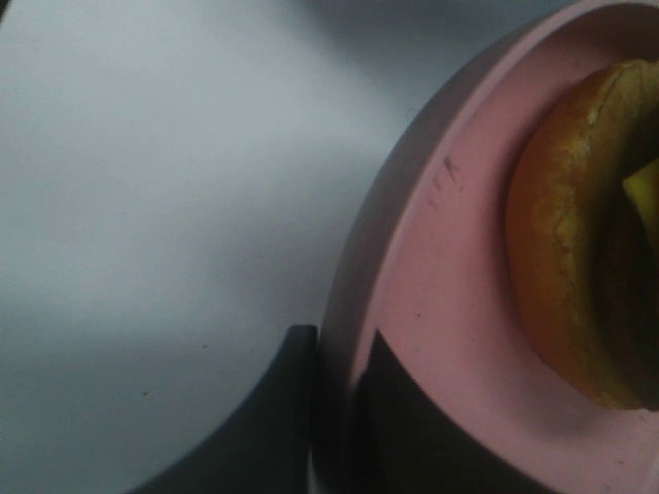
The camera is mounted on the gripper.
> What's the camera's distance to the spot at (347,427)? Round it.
About 4 in.
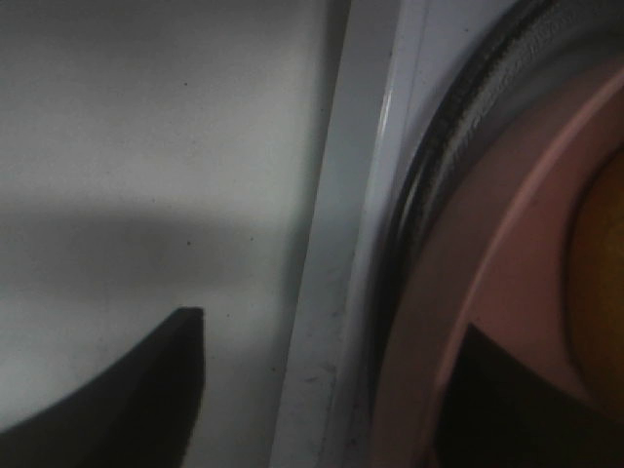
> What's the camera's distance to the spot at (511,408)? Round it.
About 3 in.
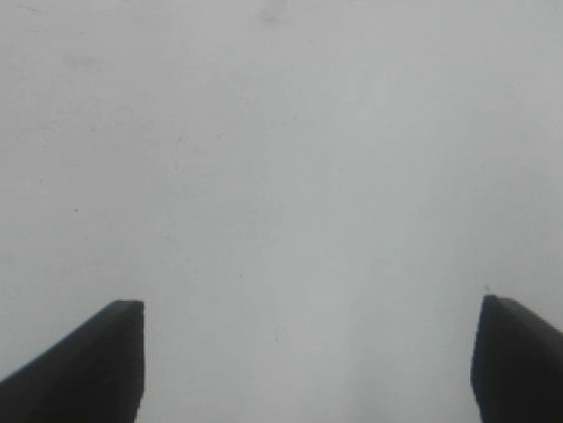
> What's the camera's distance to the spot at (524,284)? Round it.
About 14 in.
